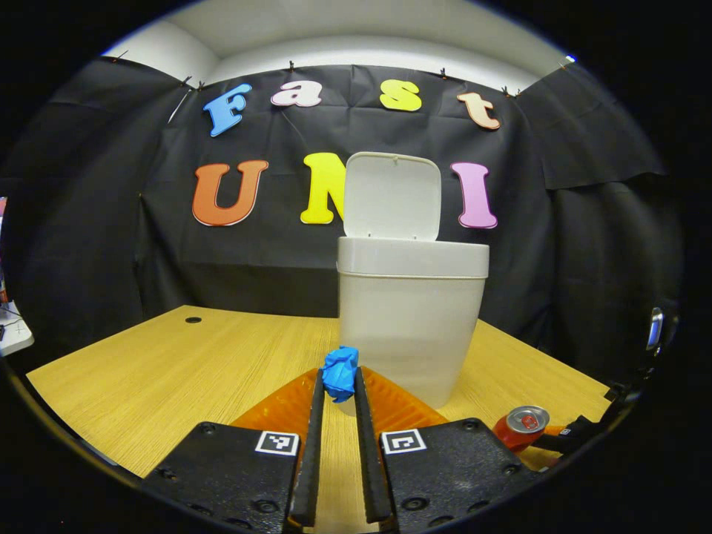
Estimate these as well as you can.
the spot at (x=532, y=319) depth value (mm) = 768
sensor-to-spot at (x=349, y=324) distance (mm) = 249
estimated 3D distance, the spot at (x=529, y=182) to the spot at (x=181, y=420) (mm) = 1238
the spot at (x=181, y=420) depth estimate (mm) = 185
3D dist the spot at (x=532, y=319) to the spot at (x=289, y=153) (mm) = 1200
